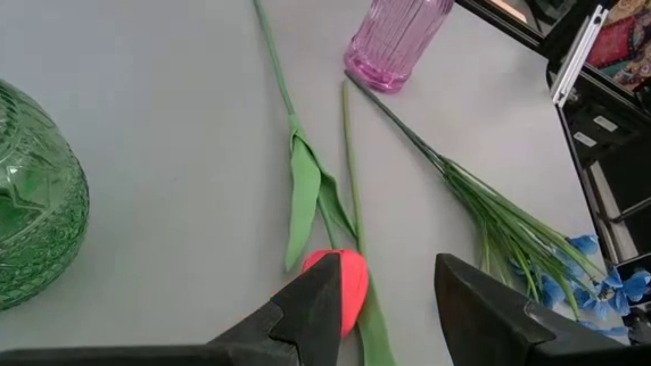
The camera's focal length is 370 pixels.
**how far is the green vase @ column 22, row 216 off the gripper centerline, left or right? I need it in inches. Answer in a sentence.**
The side-to-side move that centers the gripper on the green vase @ column 22, row 216 is 4.3 in to the left.

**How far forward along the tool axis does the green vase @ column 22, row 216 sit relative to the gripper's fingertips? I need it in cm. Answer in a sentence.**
Counting only the direction the gripper points, the green vase @ column 22, row 216 is ahead of the jaw tips by 0.5 cm.

